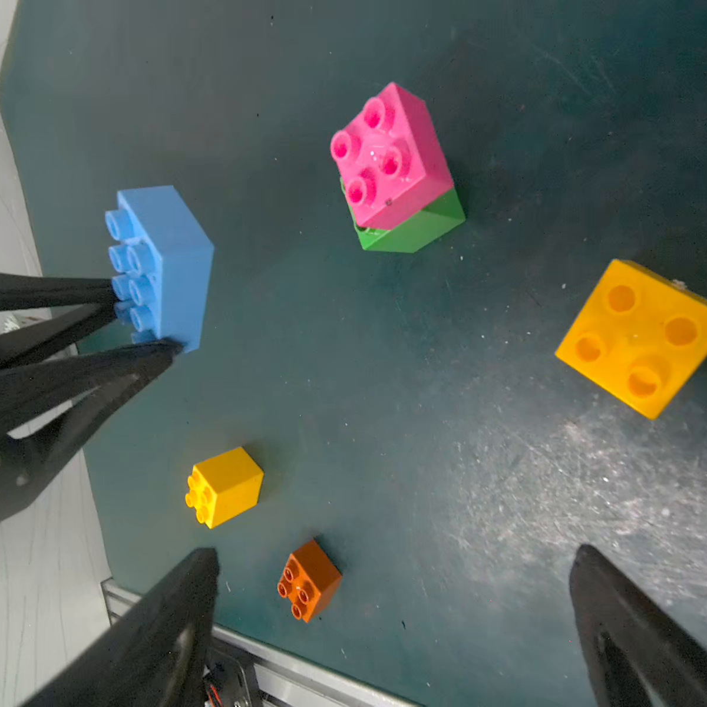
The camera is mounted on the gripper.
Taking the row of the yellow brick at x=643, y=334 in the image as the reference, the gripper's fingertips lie below it.
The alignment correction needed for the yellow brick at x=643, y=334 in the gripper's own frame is 0.072 meters right and 0.041 meters up.
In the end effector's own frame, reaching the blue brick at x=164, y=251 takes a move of 0.079 meters left, 0.053 meters up and 0.076 meters forward.
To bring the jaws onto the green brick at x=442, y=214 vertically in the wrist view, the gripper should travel 0.060 meters up.
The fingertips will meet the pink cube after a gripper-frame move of 0.000 meters right, 0.083 meters up and 0.079 meters forward.
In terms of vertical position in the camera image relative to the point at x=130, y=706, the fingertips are further up.
